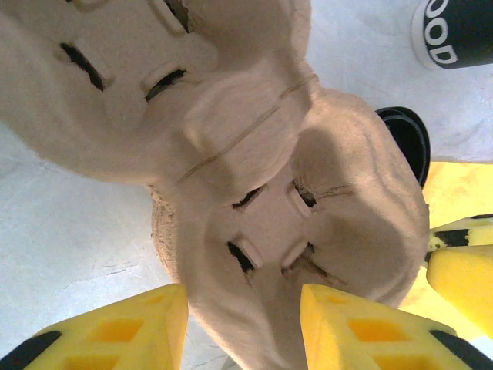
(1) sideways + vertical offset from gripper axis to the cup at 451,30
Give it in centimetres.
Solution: 16.0 right / 7.9 up
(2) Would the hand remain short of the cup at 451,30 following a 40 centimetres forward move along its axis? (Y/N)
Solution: N
